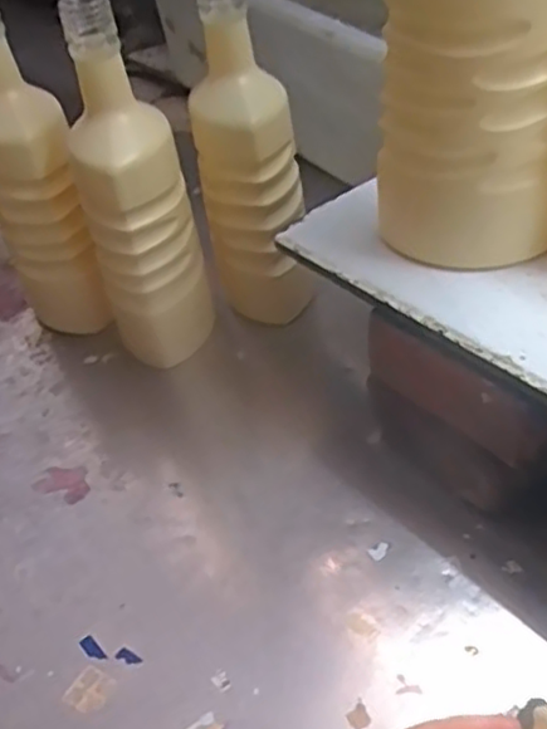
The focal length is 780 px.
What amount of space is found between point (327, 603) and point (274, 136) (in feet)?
1.01

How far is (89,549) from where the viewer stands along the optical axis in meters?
0.49

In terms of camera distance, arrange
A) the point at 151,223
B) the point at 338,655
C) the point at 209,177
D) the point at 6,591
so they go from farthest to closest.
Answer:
the point at 209,177, the point at 151,223, the point at 6,591, the point at 338,655

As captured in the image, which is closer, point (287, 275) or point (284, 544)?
point (284, 544)

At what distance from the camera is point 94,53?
465mm

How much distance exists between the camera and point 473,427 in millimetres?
422

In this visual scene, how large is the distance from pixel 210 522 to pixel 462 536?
15.5cm

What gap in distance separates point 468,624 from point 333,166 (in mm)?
440

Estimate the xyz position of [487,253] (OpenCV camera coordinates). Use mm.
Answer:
(124, -64, 445)

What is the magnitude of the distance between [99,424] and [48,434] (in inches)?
1.42

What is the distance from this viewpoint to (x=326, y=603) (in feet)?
1.44

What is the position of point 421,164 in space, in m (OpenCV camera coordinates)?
(0.080, -0.108, 0.416)

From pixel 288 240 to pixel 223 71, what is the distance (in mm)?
126

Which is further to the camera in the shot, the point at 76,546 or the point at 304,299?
the point at 304,299

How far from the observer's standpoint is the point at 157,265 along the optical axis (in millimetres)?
546

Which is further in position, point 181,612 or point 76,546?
point 76,546

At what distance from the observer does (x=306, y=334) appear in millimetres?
617

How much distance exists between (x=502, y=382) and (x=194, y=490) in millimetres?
217

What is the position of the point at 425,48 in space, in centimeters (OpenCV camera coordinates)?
(7.5, -15.6, 38.3)

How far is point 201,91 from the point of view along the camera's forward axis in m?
0.54

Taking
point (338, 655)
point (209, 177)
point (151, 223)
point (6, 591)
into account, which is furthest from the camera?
point (209, 177)

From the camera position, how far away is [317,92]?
63.0 centimetres

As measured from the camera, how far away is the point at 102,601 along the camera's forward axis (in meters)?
0.46
